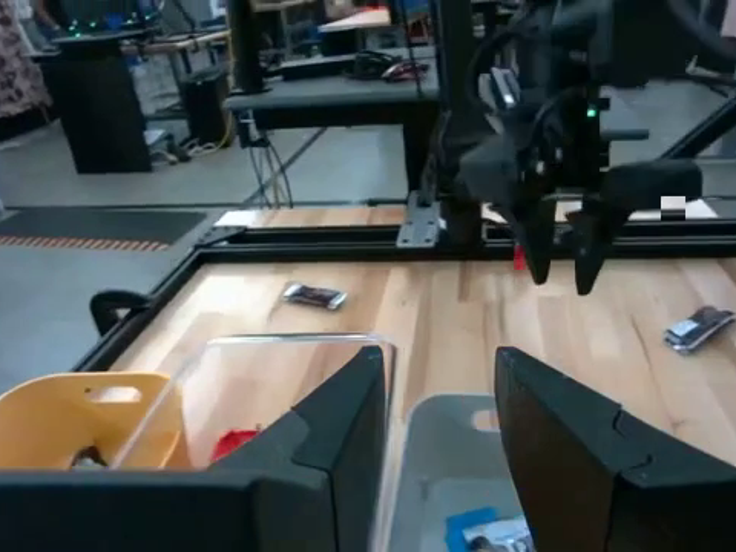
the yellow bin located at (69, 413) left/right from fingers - 274 millimetres left.
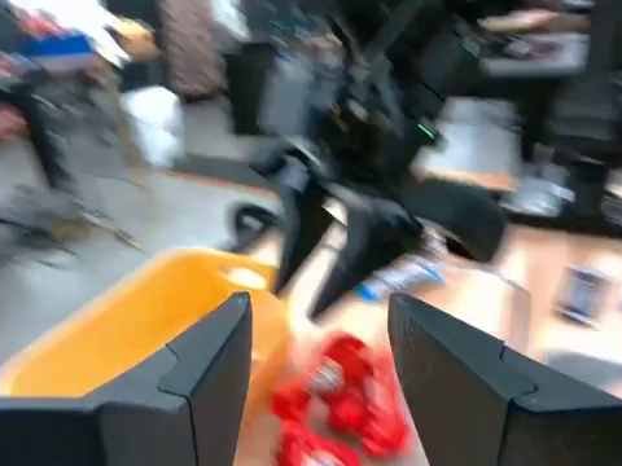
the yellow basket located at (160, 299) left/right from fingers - 127 millimetres left.
